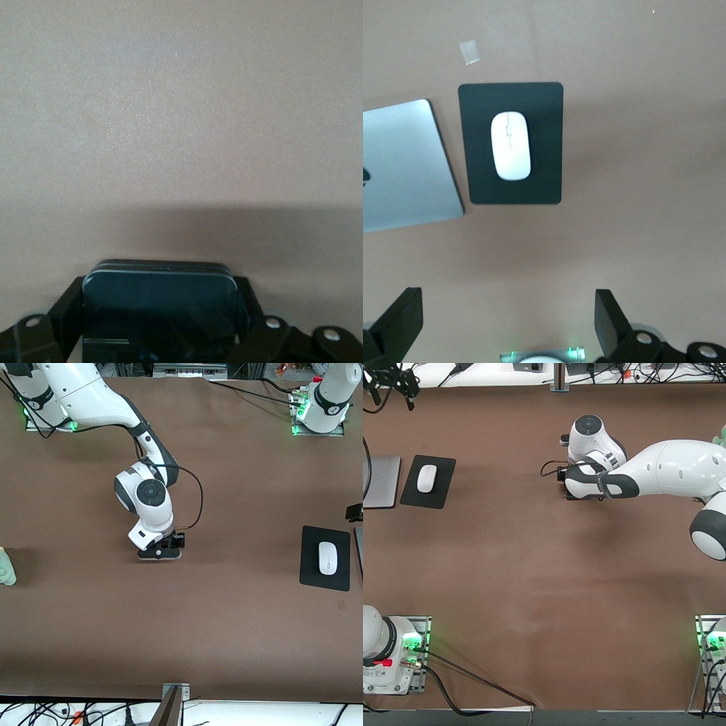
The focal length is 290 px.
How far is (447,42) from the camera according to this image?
0.423 m

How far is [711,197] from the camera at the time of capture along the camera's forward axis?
526mm

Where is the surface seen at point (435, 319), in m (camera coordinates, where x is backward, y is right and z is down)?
(-0.632, -0.241, 0.307)

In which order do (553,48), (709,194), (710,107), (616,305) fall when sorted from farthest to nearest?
(709,194)
(710,107)
(553,48)
(616,305)

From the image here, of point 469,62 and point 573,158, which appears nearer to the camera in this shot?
point 469,62

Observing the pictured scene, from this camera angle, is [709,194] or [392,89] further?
[709,194]

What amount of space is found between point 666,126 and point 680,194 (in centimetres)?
12.7

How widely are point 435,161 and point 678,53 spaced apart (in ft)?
1.344

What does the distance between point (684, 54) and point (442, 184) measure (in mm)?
429

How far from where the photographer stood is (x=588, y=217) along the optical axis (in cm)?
53.8

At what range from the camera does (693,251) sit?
57.0 cm

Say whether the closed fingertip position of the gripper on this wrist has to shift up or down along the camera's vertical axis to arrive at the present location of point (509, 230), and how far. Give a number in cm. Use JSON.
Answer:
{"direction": "down", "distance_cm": 2.7}

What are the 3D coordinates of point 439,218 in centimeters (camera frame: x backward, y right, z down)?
(-52.6, -19.3, 6.7)

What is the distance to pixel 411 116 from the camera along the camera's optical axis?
0.455m

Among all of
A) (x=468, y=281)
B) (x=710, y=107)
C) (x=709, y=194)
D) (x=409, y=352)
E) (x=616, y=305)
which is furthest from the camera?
(x=409, y=352)

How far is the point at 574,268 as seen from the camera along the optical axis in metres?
0.582

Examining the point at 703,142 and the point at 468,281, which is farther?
the point at 468,281

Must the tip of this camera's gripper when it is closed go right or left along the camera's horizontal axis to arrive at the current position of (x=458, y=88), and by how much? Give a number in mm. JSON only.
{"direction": "left", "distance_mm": 113}

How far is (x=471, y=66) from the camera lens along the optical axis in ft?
1.433

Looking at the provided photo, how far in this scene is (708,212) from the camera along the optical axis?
538 millimetres

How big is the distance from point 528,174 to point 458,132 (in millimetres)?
137

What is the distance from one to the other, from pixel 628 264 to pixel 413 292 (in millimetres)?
508

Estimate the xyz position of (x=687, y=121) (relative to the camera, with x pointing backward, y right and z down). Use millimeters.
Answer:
(-475, 225, -95)

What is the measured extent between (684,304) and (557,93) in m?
0.505

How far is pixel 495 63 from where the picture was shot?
43.6cm

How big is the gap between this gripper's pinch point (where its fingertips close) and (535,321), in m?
0.530

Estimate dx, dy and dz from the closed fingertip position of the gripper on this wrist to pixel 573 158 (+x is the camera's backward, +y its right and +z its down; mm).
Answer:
(-333, 67, -103)
